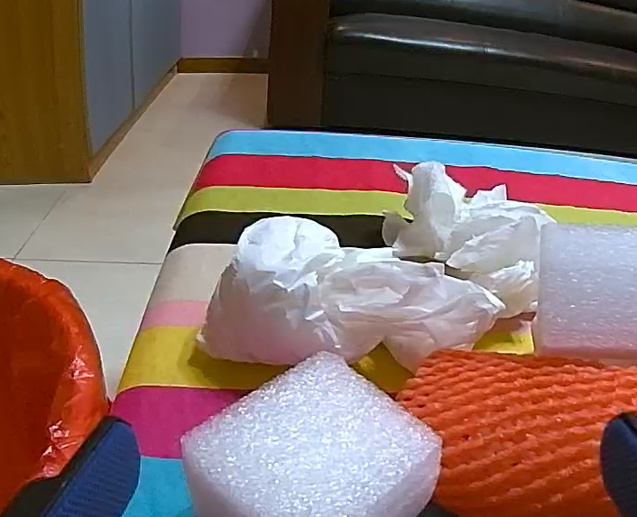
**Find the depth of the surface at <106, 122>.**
147 centimeters

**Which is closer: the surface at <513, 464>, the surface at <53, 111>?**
The surface at <513, 464>

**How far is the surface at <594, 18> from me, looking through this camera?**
194 centimeters

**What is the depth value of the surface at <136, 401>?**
24 centimeters

